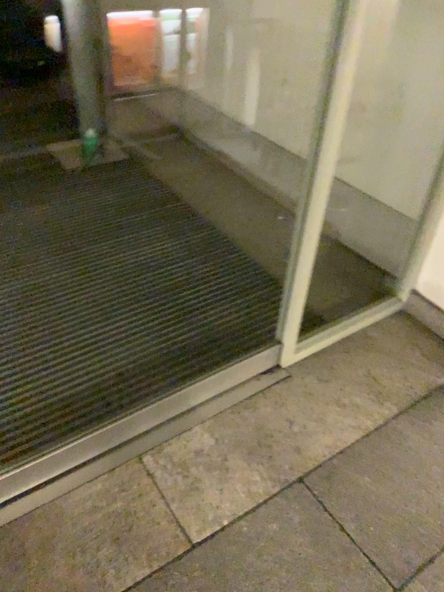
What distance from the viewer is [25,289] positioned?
204 cm

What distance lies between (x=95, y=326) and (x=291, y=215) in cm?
123

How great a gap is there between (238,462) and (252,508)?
0.14 m

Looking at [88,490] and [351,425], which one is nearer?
[88,490]

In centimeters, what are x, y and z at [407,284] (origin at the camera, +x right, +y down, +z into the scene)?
(75, -2, 199)

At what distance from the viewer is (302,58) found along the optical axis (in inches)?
92.9

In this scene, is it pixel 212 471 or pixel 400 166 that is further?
pixel 400 166

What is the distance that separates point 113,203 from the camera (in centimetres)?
262

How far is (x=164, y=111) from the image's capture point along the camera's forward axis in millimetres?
3609

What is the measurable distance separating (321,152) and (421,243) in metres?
0.81

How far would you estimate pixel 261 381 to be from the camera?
5.59 feet

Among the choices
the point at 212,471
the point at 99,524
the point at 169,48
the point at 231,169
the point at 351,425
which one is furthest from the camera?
the point at 169,48

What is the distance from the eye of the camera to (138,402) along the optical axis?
1554 millimetres

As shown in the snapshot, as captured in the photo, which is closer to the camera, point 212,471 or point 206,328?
point 212,471

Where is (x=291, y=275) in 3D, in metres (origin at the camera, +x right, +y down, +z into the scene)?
(0.22, -0.05, 1.55)

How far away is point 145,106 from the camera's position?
3713 mm

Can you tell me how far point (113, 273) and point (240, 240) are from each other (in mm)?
646

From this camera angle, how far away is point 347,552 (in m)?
1.27

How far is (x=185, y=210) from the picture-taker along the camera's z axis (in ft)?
8.57

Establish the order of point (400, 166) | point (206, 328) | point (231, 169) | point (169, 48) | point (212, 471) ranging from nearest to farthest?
point (212, 471), point (206, 328), point (400, 166), point (231, 169), point (169, 48)

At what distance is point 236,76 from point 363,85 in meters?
1.73

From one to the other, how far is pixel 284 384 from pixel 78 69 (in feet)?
7.07

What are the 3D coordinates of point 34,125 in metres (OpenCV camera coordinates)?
(-1.28, -1.13, 3.40)
